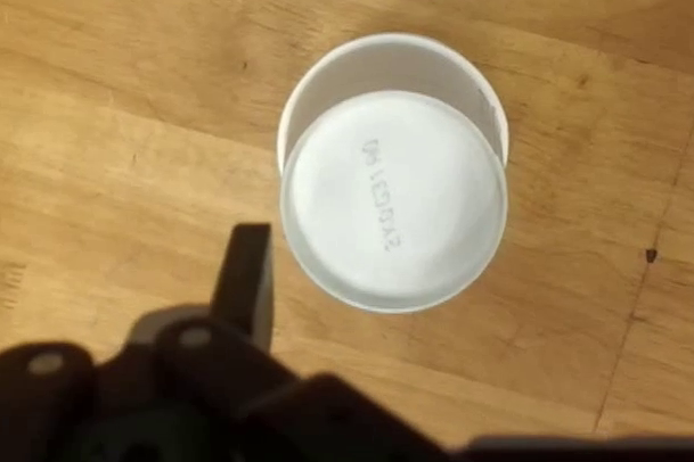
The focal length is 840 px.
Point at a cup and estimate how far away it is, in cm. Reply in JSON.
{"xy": [396, 126], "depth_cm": 24.2}
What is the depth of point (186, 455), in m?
0.115
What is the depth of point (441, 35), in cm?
35.0
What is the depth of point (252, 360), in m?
0.110
